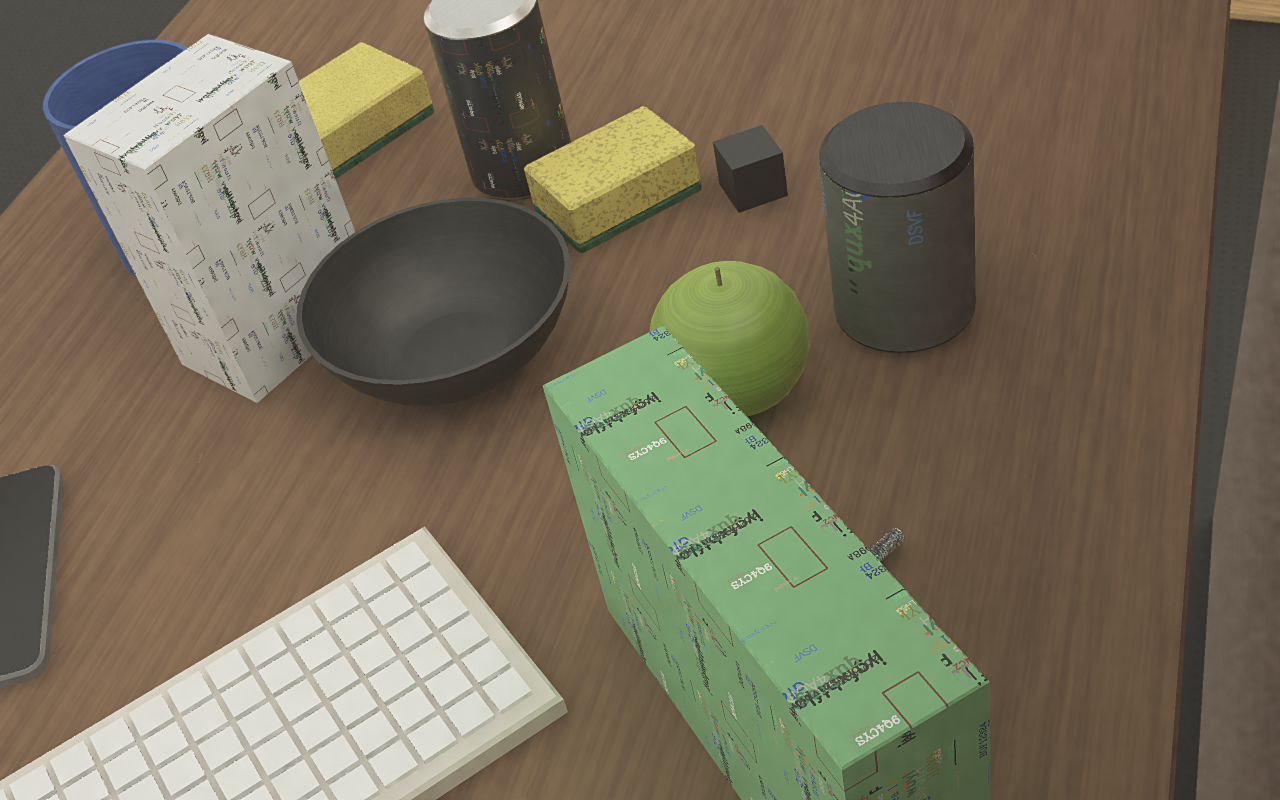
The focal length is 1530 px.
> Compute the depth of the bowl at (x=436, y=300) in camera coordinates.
About 0.876 m.
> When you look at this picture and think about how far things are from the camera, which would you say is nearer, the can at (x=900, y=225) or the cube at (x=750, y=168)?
The can.
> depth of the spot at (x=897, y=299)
About 0.764 m.
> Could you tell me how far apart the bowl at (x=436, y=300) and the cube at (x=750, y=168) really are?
About 0.195 m.
